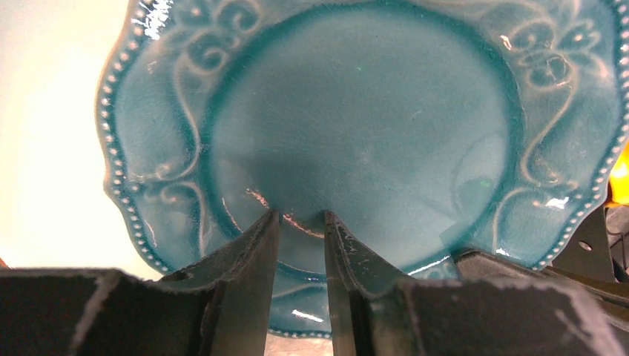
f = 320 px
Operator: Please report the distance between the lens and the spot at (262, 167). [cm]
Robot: approximately 13.8cm
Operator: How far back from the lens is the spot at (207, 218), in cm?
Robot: approximately 14.4cm
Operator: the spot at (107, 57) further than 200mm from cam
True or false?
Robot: false
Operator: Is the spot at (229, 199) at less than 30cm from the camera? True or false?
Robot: true
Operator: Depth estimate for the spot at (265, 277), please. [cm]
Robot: approximately 11.4cm
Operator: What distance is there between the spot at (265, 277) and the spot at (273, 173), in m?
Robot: approximately 0.045m
